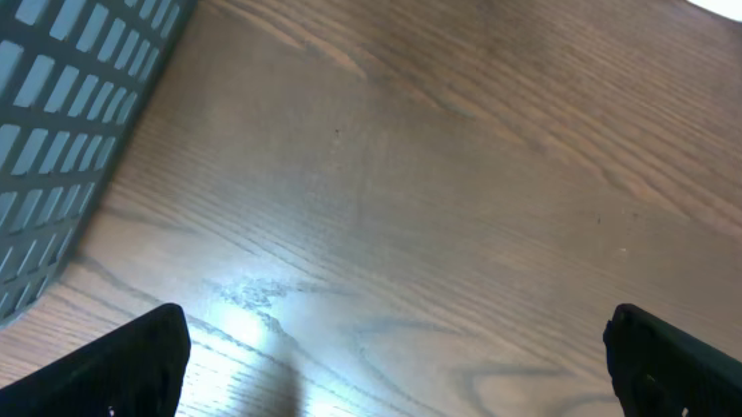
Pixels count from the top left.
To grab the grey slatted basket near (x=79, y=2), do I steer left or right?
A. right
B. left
B.
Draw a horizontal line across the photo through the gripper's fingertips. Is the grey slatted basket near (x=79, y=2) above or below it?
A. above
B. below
A.
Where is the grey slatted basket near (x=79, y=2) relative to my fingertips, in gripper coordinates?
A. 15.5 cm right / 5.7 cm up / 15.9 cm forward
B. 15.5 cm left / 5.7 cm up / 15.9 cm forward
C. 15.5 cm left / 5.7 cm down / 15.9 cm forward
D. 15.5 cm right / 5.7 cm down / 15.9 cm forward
B.
